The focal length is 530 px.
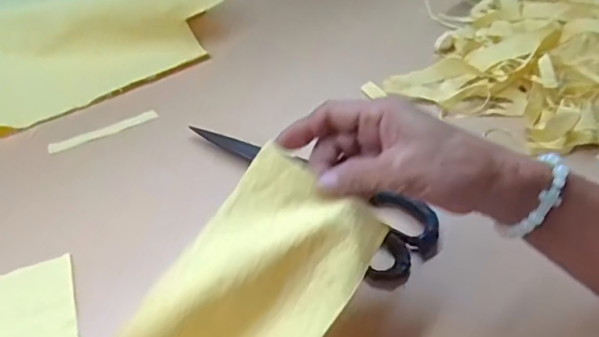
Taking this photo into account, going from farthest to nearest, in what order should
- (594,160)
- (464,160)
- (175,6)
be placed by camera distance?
(175,6) → (594,160) → (464,160)

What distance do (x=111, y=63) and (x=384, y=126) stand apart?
372 millimetres

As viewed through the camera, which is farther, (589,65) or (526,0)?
(526,0)

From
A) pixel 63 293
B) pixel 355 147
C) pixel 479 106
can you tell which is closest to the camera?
pixel 355 147

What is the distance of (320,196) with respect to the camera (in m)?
0.314

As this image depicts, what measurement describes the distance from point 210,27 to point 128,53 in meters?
0.093

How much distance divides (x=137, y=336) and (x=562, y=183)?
243mm

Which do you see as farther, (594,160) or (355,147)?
(594,160)

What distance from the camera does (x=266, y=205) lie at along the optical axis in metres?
0.309

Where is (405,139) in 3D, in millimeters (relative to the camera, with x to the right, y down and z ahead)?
(60, -17, 298)

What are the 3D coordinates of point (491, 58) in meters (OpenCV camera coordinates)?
(0.201, -0.115, 0.550)

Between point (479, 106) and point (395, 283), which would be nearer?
point (395, 283)

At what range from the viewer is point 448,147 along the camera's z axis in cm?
28.7

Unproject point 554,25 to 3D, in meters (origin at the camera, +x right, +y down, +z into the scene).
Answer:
(0.258, -0.145, 0.533)

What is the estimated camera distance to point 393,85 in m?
0.511

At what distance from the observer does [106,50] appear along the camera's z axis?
1.847ft

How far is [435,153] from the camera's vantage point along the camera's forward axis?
28.6cm

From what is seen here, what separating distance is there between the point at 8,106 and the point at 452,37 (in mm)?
458

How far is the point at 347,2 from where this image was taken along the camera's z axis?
0.668 meters

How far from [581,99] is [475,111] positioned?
95 mm

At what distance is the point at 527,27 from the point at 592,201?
305mm

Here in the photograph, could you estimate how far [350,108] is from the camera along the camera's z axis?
314 millimetres

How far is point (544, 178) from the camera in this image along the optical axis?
0.292 meters
